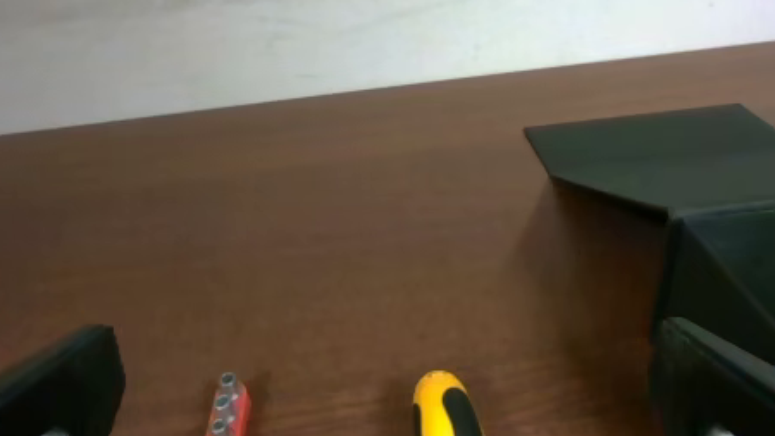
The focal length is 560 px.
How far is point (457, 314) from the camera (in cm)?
33.3
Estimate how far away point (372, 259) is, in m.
0.385
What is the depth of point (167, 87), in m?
0.622
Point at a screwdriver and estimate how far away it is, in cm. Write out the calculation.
Pixel: (446, 421)
Edges: (416, 422), (475, 414)
Span in pixels = sqrt((475 - 416)**2 + (422 - 414)**2) = 60 px
Real span ~ 2.6 cm
Depth = focal length * real span / span in pixels = 560 * 2.6 / 60 = 24.3 cm
